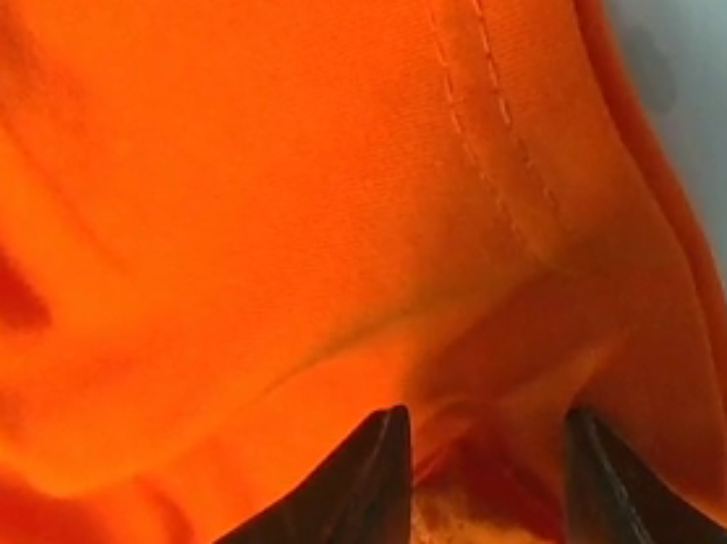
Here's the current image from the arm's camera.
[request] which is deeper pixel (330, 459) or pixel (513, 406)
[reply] pixel (513, 406)
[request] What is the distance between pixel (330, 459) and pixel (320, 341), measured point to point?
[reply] 1.2 in
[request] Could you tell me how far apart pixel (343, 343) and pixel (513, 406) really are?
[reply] 1.0 in
